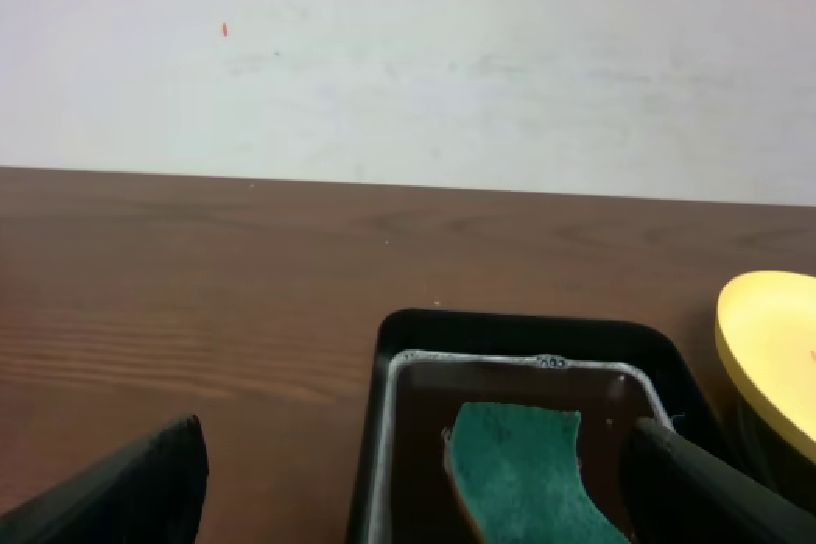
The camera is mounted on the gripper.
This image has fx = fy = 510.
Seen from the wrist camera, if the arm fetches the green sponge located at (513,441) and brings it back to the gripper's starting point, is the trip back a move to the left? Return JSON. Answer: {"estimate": "yes"}
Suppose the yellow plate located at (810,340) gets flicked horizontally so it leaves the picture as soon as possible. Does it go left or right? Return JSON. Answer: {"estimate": "right"}
